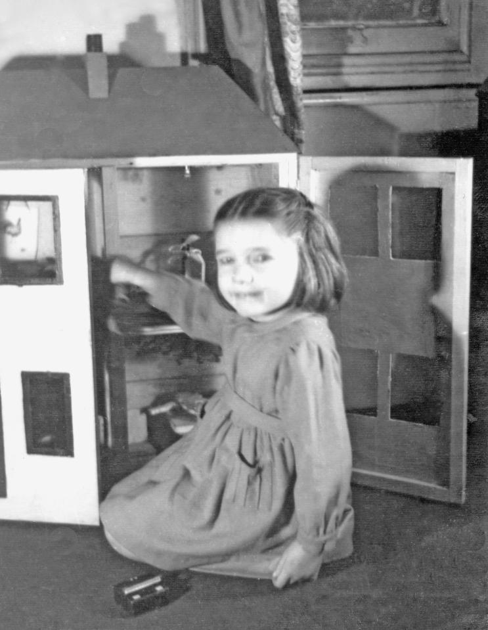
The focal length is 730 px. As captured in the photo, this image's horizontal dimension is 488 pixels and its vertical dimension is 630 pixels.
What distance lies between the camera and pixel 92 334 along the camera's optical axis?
1.48 m

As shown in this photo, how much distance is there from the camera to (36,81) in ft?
5.28

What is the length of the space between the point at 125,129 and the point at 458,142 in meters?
0.83

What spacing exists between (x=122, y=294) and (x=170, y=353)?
0.82 ft

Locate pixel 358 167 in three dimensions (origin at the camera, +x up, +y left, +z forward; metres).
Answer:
(0.33, -0.26, 1.64)

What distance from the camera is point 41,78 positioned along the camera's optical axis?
1619mm

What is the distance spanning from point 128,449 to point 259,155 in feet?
2.55

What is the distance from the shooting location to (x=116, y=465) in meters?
1.74

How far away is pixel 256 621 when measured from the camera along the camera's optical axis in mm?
1229

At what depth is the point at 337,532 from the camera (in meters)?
1.38

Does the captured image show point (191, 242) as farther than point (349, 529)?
Yes

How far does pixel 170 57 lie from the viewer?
1800 millimetres

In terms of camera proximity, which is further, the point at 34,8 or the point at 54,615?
the point at 34,8

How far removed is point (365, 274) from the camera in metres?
1.70

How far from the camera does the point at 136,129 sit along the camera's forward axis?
1.54m

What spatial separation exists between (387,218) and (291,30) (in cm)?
45

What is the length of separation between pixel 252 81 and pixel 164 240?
1.49 feet

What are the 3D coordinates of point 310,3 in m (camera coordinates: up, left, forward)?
(0.74, -0.16, 1.73)

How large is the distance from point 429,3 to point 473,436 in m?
1.05

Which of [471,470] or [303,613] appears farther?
[471,470]

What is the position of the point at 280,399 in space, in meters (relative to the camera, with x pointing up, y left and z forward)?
(-0.15, -0.06, 1.28)
